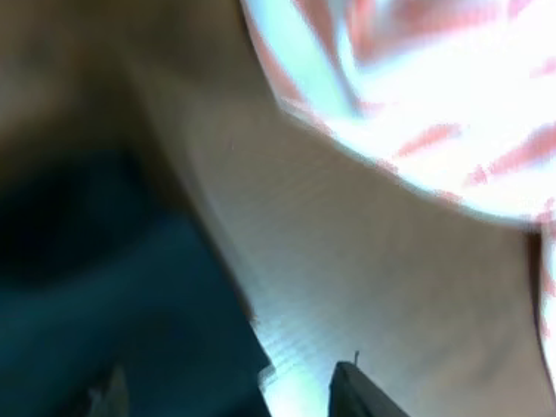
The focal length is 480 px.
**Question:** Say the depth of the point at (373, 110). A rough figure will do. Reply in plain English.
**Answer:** Approximately 136 mm.

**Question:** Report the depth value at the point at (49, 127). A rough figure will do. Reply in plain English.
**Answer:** 146 mm.

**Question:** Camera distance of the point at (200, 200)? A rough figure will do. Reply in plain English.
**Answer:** 163 mm from the camera.

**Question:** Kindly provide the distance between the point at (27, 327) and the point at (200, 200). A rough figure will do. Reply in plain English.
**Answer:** ~76 mm

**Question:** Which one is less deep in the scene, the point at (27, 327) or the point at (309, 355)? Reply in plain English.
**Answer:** Going with the point at (27, 327).

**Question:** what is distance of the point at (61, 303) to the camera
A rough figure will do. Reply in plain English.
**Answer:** 160 mm.

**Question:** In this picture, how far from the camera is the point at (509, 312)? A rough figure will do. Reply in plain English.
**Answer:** 206 mm, roughly.

